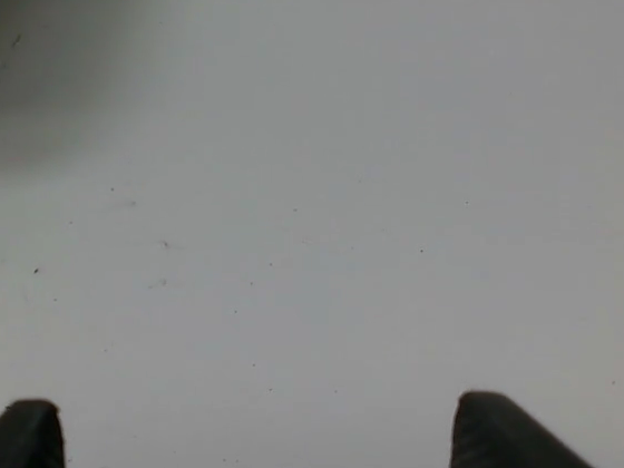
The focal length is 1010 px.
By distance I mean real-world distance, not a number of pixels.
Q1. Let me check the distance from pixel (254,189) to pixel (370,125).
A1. I get 7.3 cm.

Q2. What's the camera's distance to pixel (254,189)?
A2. That's 41.6 cm.

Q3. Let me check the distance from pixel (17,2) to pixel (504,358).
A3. 34.5 cm

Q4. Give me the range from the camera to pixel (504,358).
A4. The depth is 34.6 cm.

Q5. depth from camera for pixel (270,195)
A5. It's about 41.3 cm away.

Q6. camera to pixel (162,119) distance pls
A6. Approximately 45.6 cm.

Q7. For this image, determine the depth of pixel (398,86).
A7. 48.7 cm from the camera.

